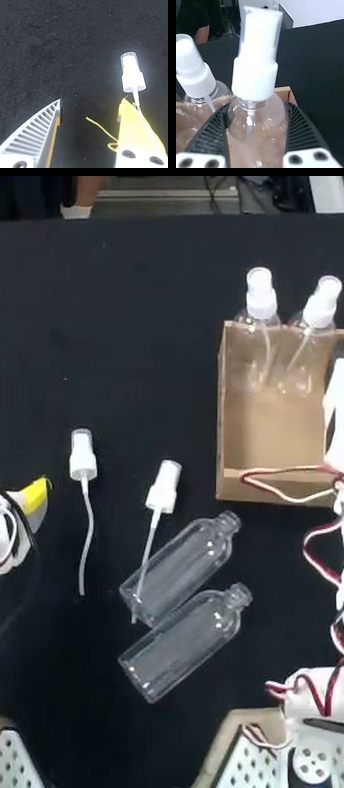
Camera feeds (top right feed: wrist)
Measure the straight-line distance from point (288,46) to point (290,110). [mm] 194 mm
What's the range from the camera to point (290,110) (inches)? 4.5 in
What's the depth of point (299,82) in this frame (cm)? 23.7 cm
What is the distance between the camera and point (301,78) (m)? 0.241 m
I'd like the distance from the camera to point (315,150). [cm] 7.9 cm
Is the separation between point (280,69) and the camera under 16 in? yes
